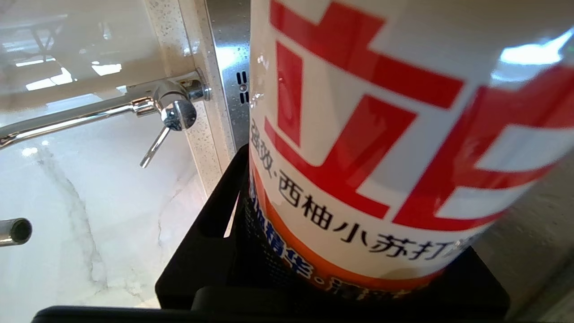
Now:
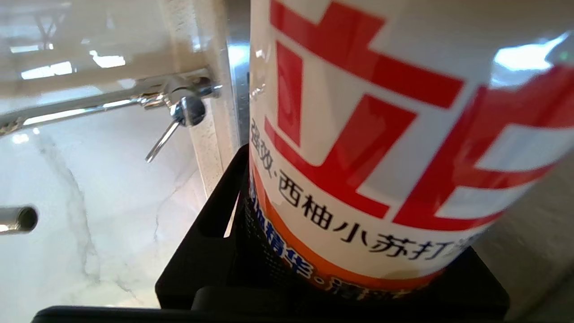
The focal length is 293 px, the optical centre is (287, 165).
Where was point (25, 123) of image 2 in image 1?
[19, 135]
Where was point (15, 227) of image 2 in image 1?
[9, 239]
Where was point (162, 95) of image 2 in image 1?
[153, 100]
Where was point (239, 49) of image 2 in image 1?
[227, 50]
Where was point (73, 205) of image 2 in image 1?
[75, 214]
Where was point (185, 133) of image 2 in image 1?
[180, 137]
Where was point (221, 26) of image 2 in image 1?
[206, 28]
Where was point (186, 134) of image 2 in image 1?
[182, 138]
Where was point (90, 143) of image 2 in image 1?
[87, 152]
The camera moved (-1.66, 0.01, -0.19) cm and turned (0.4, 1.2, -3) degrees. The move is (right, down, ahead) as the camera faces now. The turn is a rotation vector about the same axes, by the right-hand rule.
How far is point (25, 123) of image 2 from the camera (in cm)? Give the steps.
In image 1: (19, 135)
Lens distortion: small
With the camera's turn undone = (19, 135) rotated by (-0.4, -1.2, 3) degrees = (10, 122)
Disparity in x = 10 - 25 = -15 px
Pixels from centre = 10 - 287 = -277 px
Depth = (focal length * move right - pixels from centre * move ahead) / disparity = (293 * (-1.66) - (-277) * (-0.19)) / (-15) = (-486.38 - 52.63) / (-15) = -539.01 / (-15) = 35.9 cm
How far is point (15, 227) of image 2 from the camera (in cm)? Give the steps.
In image 1: (9, 239)
Lens distortion: small
With the camera's turn undone = (9, 239) rotated by (-0.4, -1.2, 3) degrees = (-7, 228)
Disparity in x = -7 - 15 = -22 px
Pixels from centre = -7 - 287 = -294 px
Depth = (focal length * move right - pixels from centre * move ahead) / disparity = (293 * (-1.66) - (-294) * (-0.19)) / (-22) = (-486.38 - 55.86) / (-22) = -542.24 / (-22) = 24.6 cm
